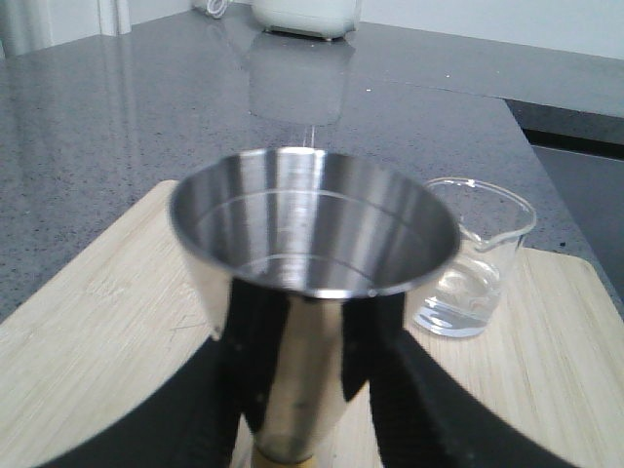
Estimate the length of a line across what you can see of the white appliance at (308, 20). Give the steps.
True size ≈ 19.9 cm
Edges: (257, 20), (359, 20)
Size in pixels = 359 − 257 = 102 px
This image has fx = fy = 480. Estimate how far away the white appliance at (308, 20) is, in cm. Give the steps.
Depth = focal length × true size / size in pixels = 480 × 19.9 / 102 = 93.6 cm
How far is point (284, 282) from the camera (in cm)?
11.8
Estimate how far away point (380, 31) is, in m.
1.136
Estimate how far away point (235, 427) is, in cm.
10.0
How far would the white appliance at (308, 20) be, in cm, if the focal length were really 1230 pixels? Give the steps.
Depth = focal length × true size / size in pixels = 1230 × 19.9 / 102 = 240.0 cm
